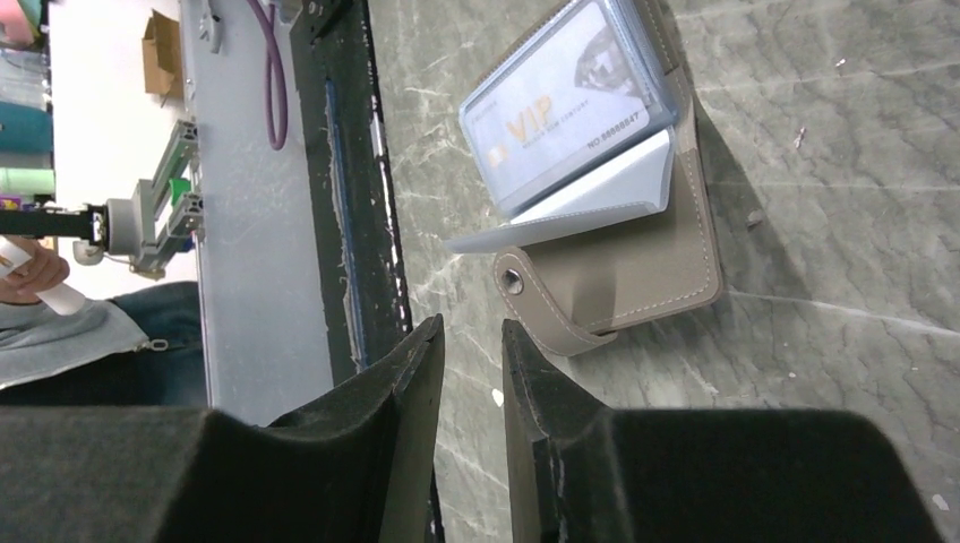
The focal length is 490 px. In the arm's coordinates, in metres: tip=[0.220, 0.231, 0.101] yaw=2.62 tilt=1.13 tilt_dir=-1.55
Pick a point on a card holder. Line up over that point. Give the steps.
Card holder: at (588, 283)
Spot straight below the gripper: (551, 322)
Error right in the image ≈ -0.002 m
Error up in the image ≈ 0.014 m
Image right, in the arm's axes = (cos(yaw), sin(yaw)) = (cos(2.62), sin(2.62)) = (-0.867, 0.498)
Image up, in the arm's axes = (-sin(yaw), cos(yaw)) = (-0.498, -0.867)
Move = error right × image right + error up × image up = -0.002 × (-0.867, 0.498) + 0.014 × (-0.498, -0.867) = (-0.005, -0.013) m
New position = tip + move = (0.220, 0.231) + (-0.005, -0.013) = (0.215, 0.218) m
Distance to move = √((-0.005)² + (-0.013)²) = 0.014 m
Already lined up (within 0.02 m)? 0.014 < 0.02, so yes
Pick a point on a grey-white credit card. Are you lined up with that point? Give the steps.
Grey-white credit card: at (571, 101)
Spot straight below the gripper: (551, 322)
Error right in the image ≈ -0.014 m (measured in the arm's xy plane; from this camera angle, the point appears right of the landing spot)
Error up in the image ≈ 0.090 m
Image right, in the arm's axes = (cos(yaw), sin(yaw)) = (cos(2.62), sin(2.62)) = (-0.867, 0.498)
Image up, in the arm's axes = (-sin(yaw), cos(yaw)) = (-0.498, -0.867)
Move = error right × image right + error up × image up = -0.014 × (-0.867, 0.498) + 0.090 × (-0.498, -0.867) = (-0.033, -0.085) m
New position = tip + move = (0.220, 0.231) + (-0.033, -0.085) = (0.187, 0.146) m
Distance to move = √((-0.033)² + (-0.085)²) = 0.091 m
Lined up (within 0.02 m)? 0.091 ≥ 0.02, so no
